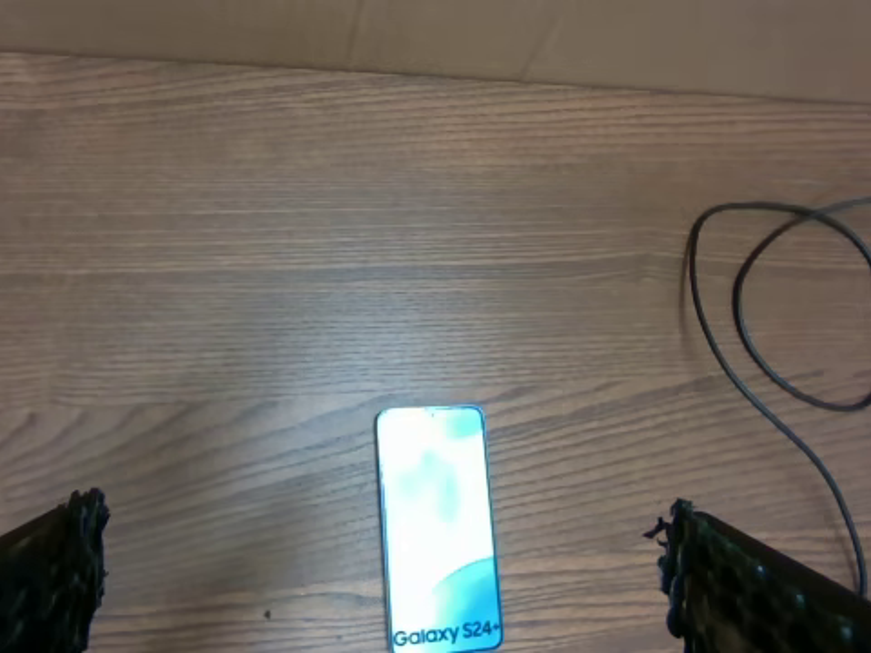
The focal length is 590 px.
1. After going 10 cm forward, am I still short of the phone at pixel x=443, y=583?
Yes
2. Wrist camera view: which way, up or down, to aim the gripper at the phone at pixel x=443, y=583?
Down
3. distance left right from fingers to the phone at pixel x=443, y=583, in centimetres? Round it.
3 cm right
